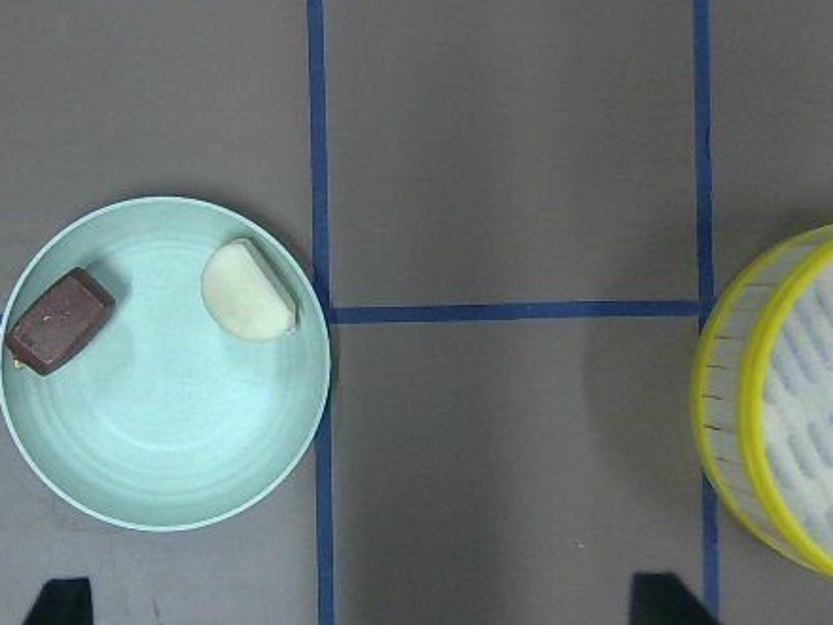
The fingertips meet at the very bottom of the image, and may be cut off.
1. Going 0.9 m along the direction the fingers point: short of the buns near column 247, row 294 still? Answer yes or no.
No.
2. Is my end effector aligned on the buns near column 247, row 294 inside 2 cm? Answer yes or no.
No.
